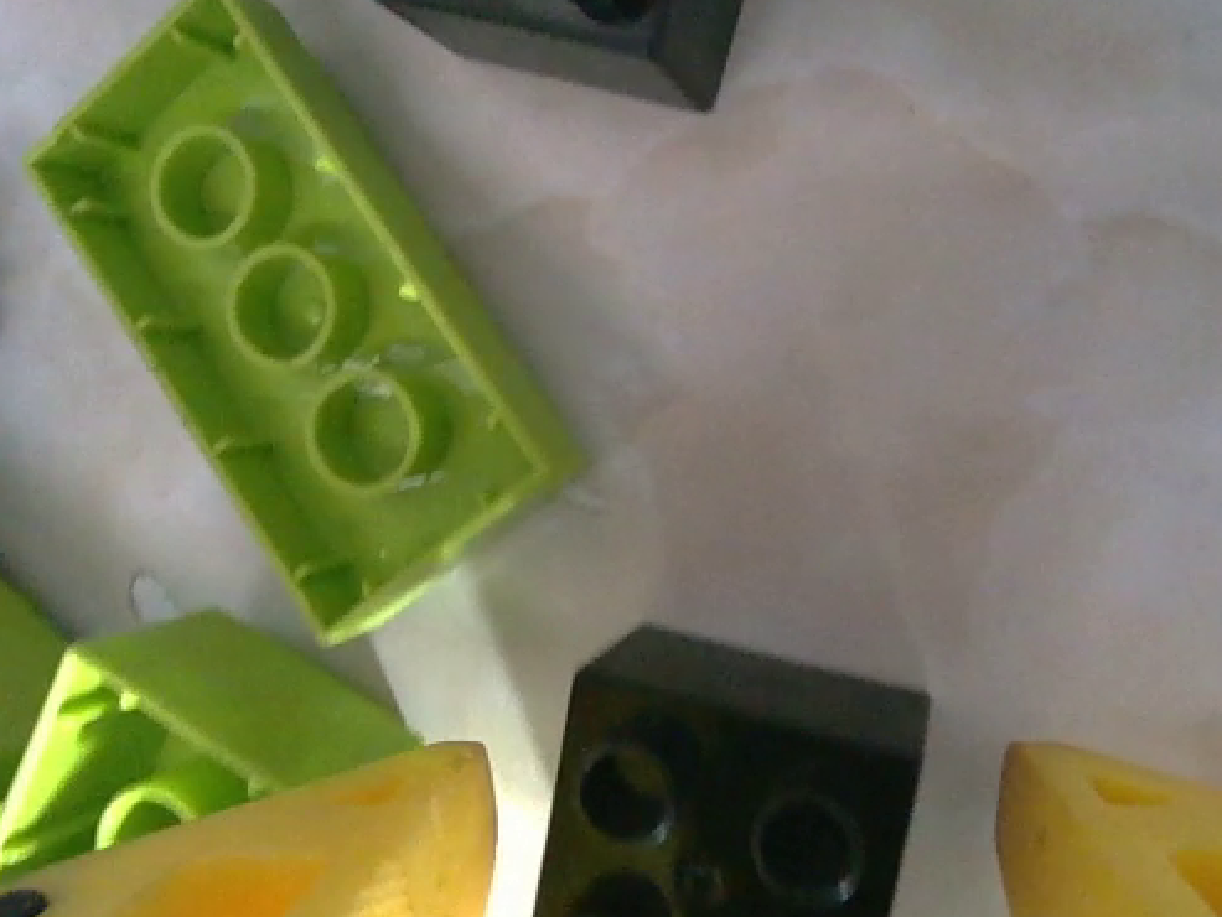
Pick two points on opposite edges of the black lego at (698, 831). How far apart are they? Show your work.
Real span ≈ 3.1 cm
Endpoints: (550, 806), (897, 865)
Span in pixels = sqrt((897 - 550)^2 + (865 - 806)^2) = 352 px
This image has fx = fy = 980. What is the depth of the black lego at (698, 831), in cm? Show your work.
Depth = focal length * real span / span in pixels = 980 * 3.1 / 352 = 8.6 cm
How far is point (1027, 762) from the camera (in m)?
0.09
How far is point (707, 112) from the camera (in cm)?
10.3
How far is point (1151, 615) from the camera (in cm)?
9.5
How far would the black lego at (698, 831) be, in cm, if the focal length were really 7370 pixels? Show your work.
Depth = focal length * real span / span in pixels = 7370 * 3.1 / 352 = 64.9 cm
